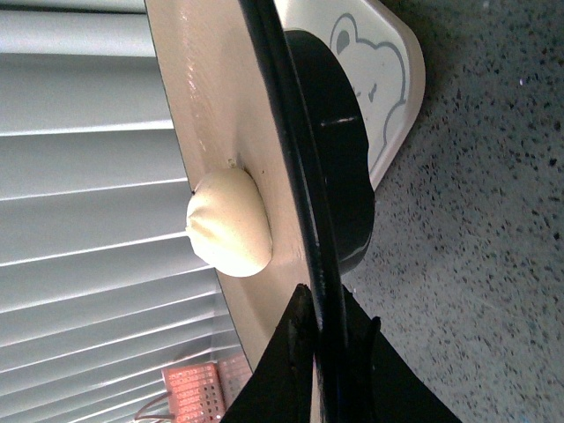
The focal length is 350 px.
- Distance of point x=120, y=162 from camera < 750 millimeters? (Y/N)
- Y
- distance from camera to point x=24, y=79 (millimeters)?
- approx. 410 millimeters
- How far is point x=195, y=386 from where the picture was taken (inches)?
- approx. 41.7 inches
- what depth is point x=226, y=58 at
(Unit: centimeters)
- approx. 15.4 centimeters
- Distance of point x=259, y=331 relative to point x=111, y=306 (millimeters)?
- approx. 728 millimeters
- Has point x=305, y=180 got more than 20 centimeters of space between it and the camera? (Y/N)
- N
